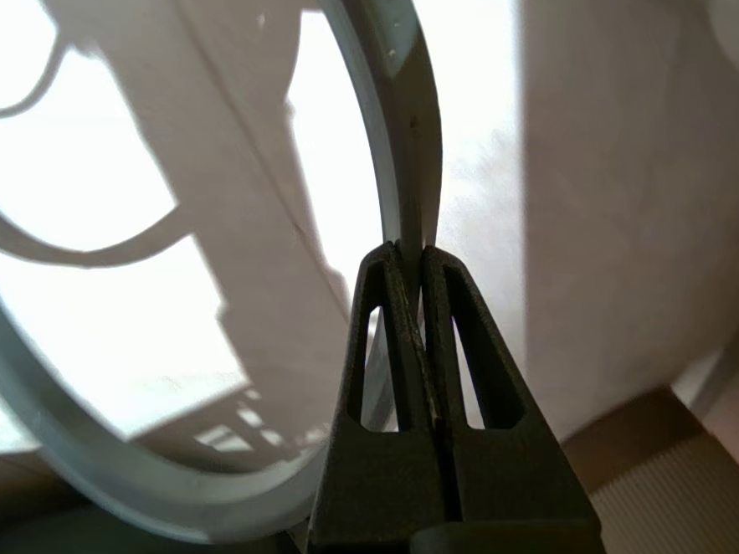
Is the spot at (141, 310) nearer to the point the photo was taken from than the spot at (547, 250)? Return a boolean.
true

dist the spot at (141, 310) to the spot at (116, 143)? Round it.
about 0.13 meters

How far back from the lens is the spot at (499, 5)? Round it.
about 0.32 meters

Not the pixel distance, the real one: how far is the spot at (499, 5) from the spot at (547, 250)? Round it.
about 0.25 meters

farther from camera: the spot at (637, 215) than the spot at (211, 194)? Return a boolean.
true

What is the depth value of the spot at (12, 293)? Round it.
about 0.34 meters

